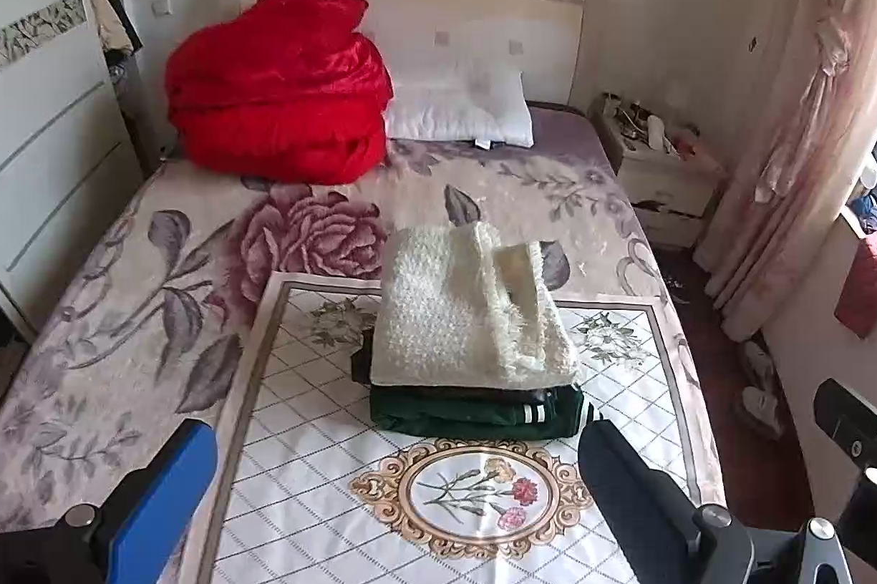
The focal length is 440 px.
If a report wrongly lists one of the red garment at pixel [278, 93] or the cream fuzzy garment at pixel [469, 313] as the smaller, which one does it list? The red garment
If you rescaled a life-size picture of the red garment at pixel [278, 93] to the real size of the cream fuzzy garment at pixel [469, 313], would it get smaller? Yes
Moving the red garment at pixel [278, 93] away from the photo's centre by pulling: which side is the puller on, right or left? Left
